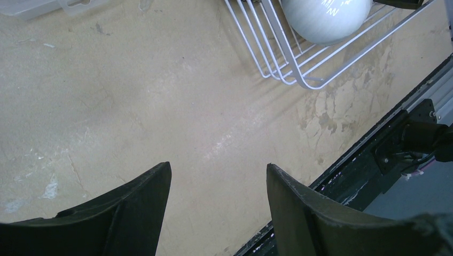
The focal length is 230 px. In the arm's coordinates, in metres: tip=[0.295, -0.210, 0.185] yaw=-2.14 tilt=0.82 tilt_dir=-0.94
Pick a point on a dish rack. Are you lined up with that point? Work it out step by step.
Dish rack: pixel (263, 31)
Spot straight below the gripper: (175, 135)
Error right in the picture ≈ 0.116 m
Error up in the picture ≈ 0.142 m
Picture right, in the arm's axes = (cos(yaw), sin(yaw)) = (cos(-2.14), sin(-2.14)) = (-0.539, -0.842)
Picture up, in the arm's axes = (-sin(yaw), cos(yaw)) = (0.842, -0.539)
Move = error right × picture right + error up × picture up = 0.116 × (-0.539, -0.842) + 0.142 × (0.842, -0.539) = (0.057, -0.174) m
New position = tip + move = (0.295, -0.210) + (0.057, -0.174) = (0.352, -0.384) m
Distance to move = √(0.057² + (-0.174)²) = 0.183 m
Lined up (within 0.02 m)? 0.183 ≥ 0.02, so no
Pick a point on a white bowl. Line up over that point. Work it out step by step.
White bowl: pixel (325, 20)
Spot straight below the gripper: (175, 135)
Error right in the picture ≈ 0.179 m
Error up in the picture ≈ 0.153 m
Picture right, in the arm's axes = (cos(yaw), sin(yaw)) = (cos(-2.14), sin(-2.14)) = (-0.539, -0.842)
Picture up, in the arm's axes = (-sin(yaw), cos(yaw)) = (0.842, -0.539)
Move = error right × picture right + error up × picture up = 0.179 × (-0.539, -0.842) + 0.153 × (0.842, -0.539) = (0.032, -0.233) m
New position = tip + move = (0.295, -0.210) + (0.032, -0.233) = (0.327, -0.443) m
Distance to move = √(0.032² + (-0.233)²) = 0.235 m
Already lined up (within 0.02 m)? 0.235 ≥ 0.02, so no
